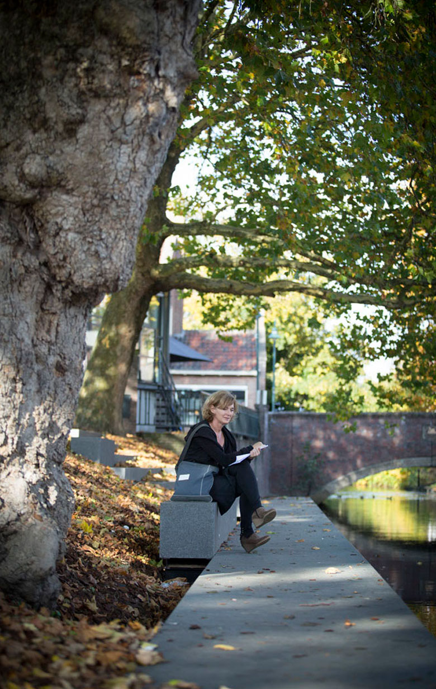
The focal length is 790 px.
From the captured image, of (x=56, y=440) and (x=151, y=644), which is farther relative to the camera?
(x=56, y=440)

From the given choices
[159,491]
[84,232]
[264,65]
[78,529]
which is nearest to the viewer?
[84,232]

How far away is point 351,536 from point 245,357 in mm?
22512

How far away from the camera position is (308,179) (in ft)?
44.3

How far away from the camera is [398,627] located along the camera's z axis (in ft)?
13.9

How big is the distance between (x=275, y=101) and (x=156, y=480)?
6510 mm

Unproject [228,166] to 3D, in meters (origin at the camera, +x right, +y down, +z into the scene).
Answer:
(0.21, -3.49, 15.59)

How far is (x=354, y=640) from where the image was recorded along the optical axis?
156 inches

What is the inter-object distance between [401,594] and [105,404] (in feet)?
23.6

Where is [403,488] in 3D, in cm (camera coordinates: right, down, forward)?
(1180, 917, 5059)

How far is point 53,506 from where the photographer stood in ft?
16.9

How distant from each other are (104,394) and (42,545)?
40.4 ft

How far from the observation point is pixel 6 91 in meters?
4.70

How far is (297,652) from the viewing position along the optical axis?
3738 mm

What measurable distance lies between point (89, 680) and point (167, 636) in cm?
80

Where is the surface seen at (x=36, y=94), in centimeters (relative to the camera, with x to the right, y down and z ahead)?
(-106, -146, 464)

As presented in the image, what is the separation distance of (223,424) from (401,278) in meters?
8.55

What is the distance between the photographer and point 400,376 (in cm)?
2075

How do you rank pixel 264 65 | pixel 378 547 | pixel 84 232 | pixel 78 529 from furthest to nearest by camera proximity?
pixel 378 547 → pixel 264 65 → pixel 78 529 → pixel 84 232

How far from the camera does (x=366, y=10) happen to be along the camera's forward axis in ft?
30.5

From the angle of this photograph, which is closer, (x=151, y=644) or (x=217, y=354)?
(x=151, y=644)

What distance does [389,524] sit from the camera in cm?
2644
